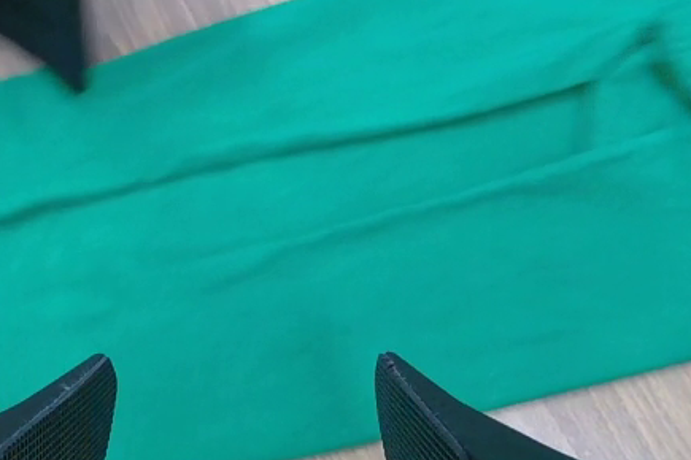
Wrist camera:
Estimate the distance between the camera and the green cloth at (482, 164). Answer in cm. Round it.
Approx. 32 centimetres.
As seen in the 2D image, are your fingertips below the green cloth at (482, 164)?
Yes.
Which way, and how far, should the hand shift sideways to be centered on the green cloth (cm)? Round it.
Right by 12 centimetres.
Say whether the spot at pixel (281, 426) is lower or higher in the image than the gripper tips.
Lower.
